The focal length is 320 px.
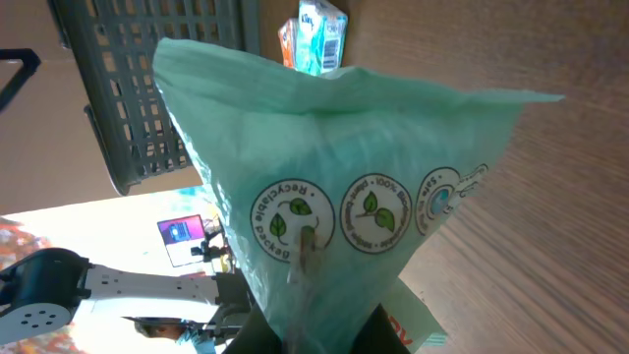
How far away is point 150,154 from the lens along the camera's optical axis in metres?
0.559

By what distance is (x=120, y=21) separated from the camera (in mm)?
451

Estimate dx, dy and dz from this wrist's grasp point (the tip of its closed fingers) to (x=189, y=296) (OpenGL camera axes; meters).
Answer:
(-0.193, -0.156, -0.406)

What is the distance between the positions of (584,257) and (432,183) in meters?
0.112

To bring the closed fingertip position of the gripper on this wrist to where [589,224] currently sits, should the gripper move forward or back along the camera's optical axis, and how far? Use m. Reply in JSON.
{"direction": "forward", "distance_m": 0.031}

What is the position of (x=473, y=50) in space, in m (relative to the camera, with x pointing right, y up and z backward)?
(0.082, 0.064, -0.161)

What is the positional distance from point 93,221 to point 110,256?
0.312 metres

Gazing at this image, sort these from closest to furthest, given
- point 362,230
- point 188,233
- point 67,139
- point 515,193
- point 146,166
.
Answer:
1. point 362,230
2. point 515,193
3. point 146,166
4. point 67,139
5. point 188,233

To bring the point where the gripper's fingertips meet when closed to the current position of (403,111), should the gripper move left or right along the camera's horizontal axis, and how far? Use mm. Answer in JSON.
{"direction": "right", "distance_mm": 21}

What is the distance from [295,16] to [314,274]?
0.381m

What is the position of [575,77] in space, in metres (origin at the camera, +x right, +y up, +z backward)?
(0.101, 0.038, -0.121)

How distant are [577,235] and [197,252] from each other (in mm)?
2503

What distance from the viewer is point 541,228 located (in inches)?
5.68

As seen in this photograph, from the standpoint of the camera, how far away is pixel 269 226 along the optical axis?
6.4 cm

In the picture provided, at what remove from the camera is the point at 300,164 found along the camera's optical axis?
65 millimetres

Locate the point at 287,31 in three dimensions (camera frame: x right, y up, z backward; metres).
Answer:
(-0.026, 0.153, -0.339)

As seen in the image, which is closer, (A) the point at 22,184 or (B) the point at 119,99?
(B) the point at 119,99

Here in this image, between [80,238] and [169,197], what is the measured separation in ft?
2.414

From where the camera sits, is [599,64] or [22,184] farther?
[22,184]

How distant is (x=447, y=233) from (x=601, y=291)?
0.271 ft

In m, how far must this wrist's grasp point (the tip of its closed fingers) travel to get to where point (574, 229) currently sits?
0.116

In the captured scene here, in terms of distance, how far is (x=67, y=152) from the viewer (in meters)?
0.836

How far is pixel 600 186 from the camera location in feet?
0.391

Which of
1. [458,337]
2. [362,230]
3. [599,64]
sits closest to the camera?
[362,230]

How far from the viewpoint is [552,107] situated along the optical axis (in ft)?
0.427

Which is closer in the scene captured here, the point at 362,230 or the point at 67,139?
the point at 362,230

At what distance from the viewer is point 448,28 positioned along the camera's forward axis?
6.81 inches
